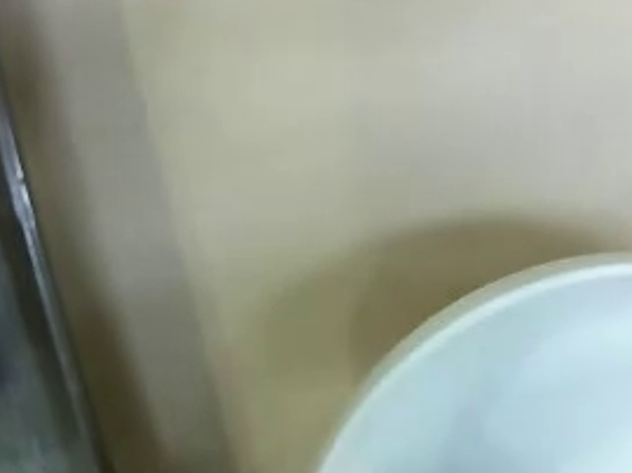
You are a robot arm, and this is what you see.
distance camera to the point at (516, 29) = 7 in
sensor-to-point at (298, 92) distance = 7 in
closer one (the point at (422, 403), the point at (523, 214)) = The point at (422, 403)
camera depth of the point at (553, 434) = 6 in
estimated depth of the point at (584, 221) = 7 in
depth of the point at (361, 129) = 7 in
